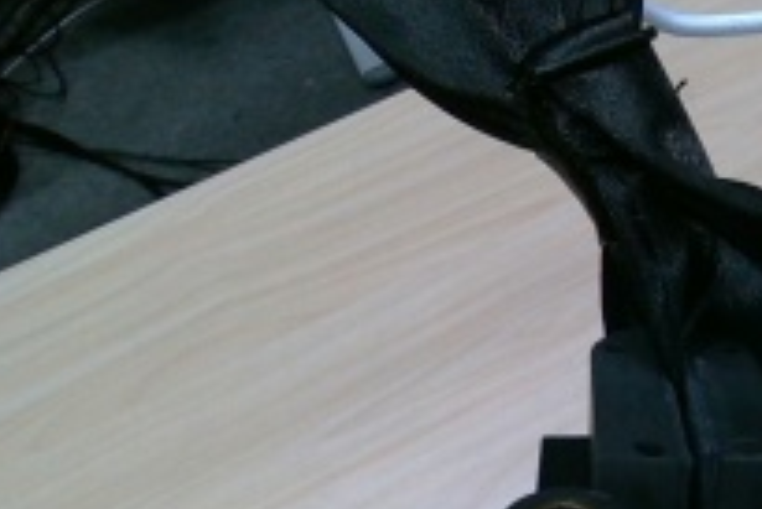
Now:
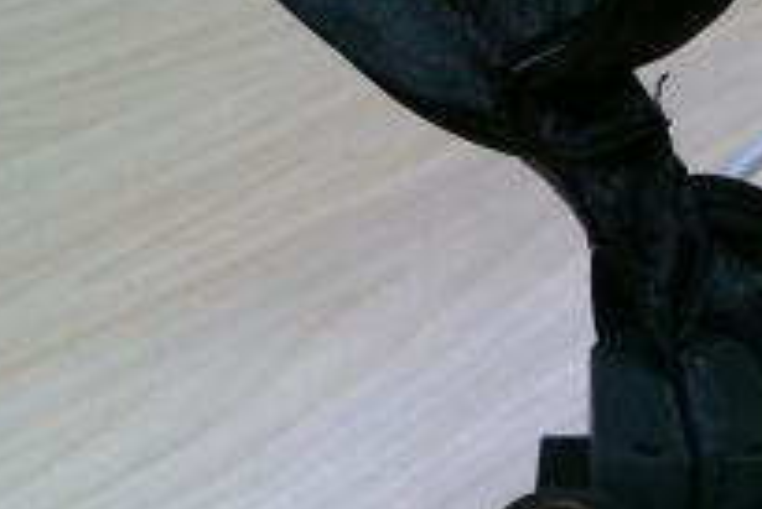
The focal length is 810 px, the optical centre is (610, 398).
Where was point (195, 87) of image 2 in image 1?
[402, 281]
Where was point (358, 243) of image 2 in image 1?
[530, 405]
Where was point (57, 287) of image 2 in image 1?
[307, 442]
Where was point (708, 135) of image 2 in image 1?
out of view
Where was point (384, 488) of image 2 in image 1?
out of view
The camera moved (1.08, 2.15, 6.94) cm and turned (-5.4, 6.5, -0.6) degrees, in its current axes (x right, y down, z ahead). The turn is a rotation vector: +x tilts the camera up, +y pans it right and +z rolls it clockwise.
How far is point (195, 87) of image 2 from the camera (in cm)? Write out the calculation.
Match in image 1: (402, 281)
Lens distortion: small
With the camera's turn undone = (402, 281) rotated by (5.4, -6.5, 0.6) degrees = (297, 193)
Parallax in y = 193 - 87 = 106 px
Pixels from centre = 193 - 398 = -205 px
Depth = (focal length * move down - pixels from centre * move ahead) / parallax = (810 * 2.15 - (-205) * 6.94) / 106 = (1741.5 - (-1422.7)) / 106 = 3164.2 / 106 = 29.9 cm
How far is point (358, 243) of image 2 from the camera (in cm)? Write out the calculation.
Match in image 1: (530, 405)
Lens distortion: small
With the camera's turn undone = (530, 405) rotated by (5.4, -6.5, 0.6) degrees = (436, 326)
Parallax in y = 326 - 243 = 83 px
Pixels from centre = 326 - 398 = -72 px
Depth = (focal length * move down - pixels from centre * move ahead) / parallax = (810 * 2.15 - (-72) * 6.94) / 83 = (1741.5 - (-499.68)) / 83 = 2241.18 / 83 = 27.0 cm
